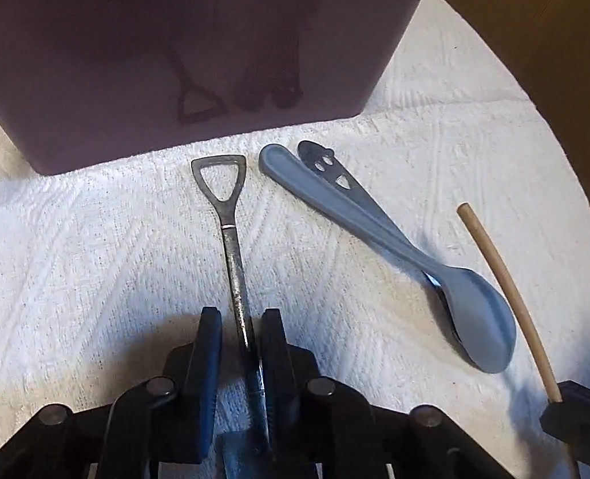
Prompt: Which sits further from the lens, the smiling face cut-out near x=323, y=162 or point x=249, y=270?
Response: smiling face cut-out near x=323, y=162

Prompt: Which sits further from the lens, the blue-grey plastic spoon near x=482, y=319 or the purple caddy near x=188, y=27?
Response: blue-grey plastic spoon

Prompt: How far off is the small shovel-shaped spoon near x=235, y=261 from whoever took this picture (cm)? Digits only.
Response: 13.5

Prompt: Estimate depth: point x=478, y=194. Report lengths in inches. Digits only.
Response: 7.0

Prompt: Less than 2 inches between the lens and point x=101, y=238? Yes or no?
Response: no

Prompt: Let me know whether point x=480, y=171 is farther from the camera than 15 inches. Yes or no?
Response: no

